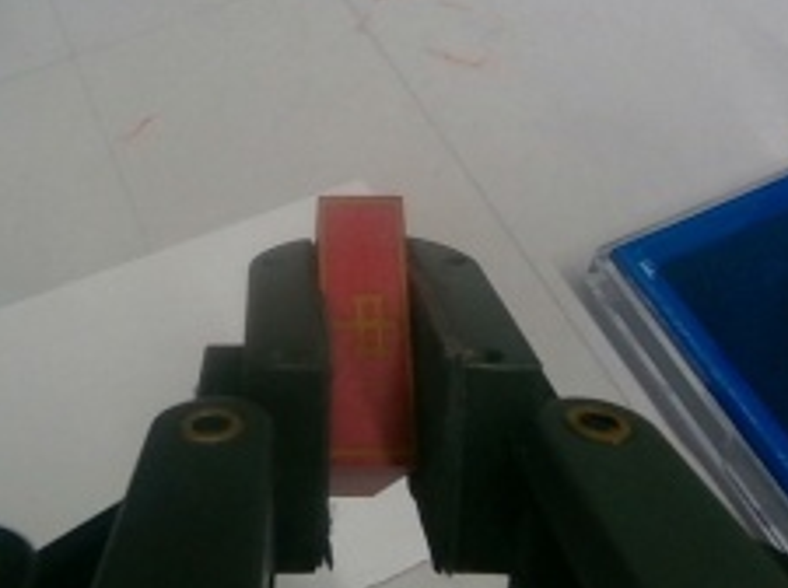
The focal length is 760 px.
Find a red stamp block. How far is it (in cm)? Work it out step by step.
Pixel: (365, 344)
Endpoints: (359, 196), (373, 493)
Size in pixels = √((373 - 359)² + (493 - 196)²) = 297 px
Real size ≈ 3.9 cm
Distance from the camera = focal length × real size / size in pixels = 760 × 3.9 / 297 = 10.0 cm
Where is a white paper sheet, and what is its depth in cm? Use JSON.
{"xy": [57, 369], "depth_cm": 19.7}
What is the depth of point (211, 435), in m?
0.07
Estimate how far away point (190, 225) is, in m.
0.22
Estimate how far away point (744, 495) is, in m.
0.17
